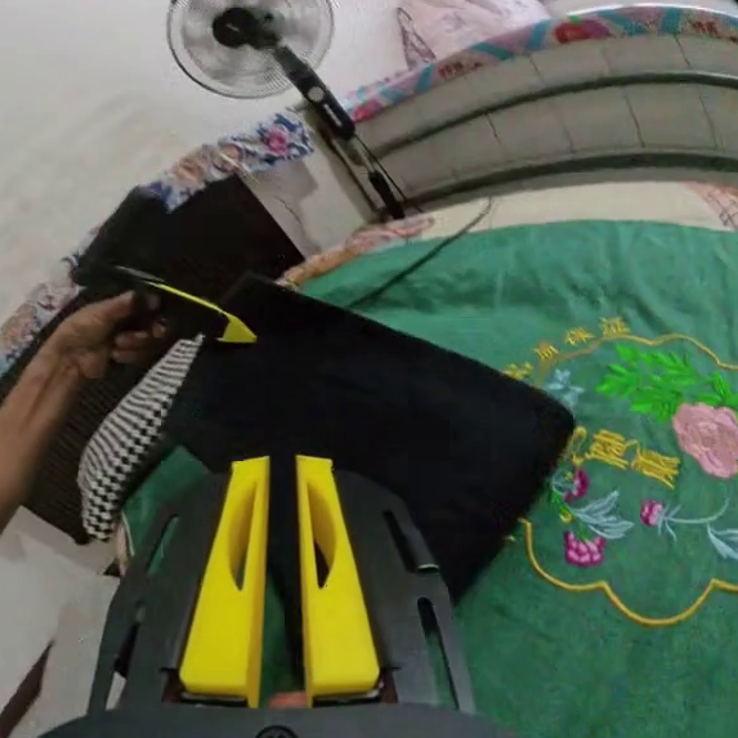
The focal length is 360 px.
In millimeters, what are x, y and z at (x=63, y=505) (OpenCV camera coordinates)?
(-958, 380, 808)

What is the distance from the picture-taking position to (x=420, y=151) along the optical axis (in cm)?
125.6

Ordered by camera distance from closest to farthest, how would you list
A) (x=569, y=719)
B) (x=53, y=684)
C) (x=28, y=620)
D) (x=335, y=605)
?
(x=335, y=605) < (x=569, y=719) < (x=53, y=684) < (x=28, y=620)

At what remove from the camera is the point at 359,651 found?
2.10 inches

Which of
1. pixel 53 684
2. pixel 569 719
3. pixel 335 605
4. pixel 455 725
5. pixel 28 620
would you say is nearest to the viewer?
pixel 455 725

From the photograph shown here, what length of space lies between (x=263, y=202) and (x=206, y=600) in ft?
4.424

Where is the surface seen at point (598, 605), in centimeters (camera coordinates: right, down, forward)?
(14.7, 12.6, 16.5)

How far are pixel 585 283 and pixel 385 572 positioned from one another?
0.423 meters

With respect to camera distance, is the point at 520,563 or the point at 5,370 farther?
the point at 5,370

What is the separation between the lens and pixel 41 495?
764 millimetres

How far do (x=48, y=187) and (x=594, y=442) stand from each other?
4.797 ft

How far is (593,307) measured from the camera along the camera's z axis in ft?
1.182

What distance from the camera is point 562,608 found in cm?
17.5

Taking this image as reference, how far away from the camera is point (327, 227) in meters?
1.482

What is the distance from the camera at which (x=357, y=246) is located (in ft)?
2.985

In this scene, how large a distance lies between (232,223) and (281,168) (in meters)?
0.364

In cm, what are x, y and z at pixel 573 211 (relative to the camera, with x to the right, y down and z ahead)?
(33.7, -26.9, 54.1)

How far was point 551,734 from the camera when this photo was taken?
4.61 inches

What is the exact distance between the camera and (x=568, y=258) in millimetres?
431

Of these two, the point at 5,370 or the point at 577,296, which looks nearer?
the point at 577,296

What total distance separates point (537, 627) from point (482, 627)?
3.7cm

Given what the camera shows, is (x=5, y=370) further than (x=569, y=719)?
Yes

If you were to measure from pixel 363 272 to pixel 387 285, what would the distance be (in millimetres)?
115
